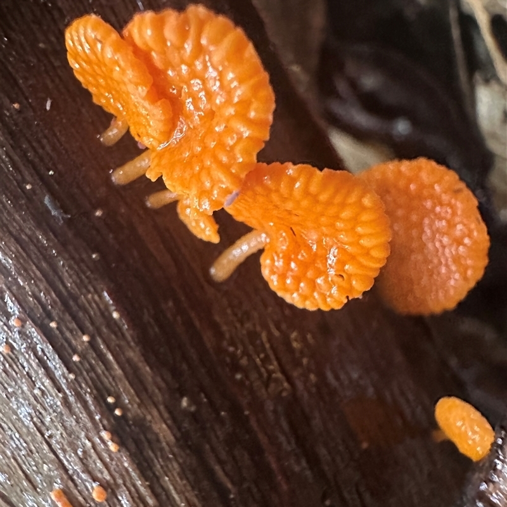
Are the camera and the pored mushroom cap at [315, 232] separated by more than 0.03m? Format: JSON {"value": true}
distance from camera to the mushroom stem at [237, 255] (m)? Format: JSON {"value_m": 0.065}
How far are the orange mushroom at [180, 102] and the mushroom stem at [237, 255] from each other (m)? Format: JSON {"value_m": 0.014}
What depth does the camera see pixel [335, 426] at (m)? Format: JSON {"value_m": 0.066}
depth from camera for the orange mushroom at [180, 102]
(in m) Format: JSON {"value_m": 0.058}
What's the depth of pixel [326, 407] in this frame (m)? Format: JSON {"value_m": 0.066}
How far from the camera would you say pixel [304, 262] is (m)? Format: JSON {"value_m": 0.062}
